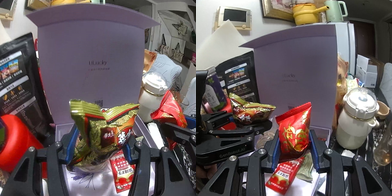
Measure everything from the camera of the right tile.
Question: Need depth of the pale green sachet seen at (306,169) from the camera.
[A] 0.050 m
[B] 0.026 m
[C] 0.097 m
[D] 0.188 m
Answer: [D] 0.188 m

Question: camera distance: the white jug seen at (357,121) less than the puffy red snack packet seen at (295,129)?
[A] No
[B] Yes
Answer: [A] No

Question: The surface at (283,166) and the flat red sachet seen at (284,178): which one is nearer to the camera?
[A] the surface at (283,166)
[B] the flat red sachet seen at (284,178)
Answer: [B] the flat red sachet seen at (284,178)

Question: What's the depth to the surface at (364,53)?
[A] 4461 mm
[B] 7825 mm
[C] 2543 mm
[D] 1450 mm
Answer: [C] 2543 mm

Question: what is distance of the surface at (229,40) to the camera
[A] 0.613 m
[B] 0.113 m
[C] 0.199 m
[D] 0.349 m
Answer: [D] 0.349 m

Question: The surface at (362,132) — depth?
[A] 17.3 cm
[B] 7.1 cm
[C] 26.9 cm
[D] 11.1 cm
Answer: [A] 17.3 cm

